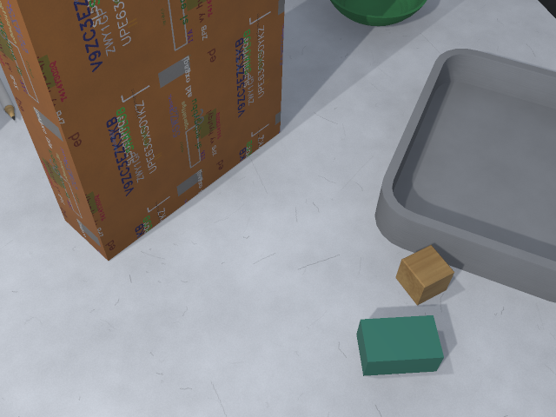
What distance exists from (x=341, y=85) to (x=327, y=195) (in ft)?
0.445

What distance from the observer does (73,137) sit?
0.362 m

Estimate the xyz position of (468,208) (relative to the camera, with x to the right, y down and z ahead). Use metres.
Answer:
(0.151, 0.000, 0.494)

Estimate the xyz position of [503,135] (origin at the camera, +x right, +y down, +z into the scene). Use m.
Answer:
(0.198, -0.064, 0.545)

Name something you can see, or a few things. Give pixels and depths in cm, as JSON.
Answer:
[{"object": "block", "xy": [399, 345], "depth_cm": 40.0}, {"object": "cube", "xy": [424, 274], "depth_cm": 42.8}]

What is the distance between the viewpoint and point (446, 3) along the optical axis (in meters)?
0.671

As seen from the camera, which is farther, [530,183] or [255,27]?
[530,183]

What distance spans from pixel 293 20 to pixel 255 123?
0.192 meters

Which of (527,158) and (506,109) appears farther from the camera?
(506,109)

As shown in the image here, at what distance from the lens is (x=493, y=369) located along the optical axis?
0.414 m

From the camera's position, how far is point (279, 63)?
482 mm

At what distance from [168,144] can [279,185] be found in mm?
111

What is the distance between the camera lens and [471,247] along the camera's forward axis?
1.441 ft

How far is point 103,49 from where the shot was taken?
342 mm

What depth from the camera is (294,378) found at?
16.04 inches

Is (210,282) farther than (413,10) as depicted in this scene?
No

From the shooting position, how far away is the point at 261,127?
1.693ft

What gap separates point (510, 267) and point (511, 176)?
108 millimetres
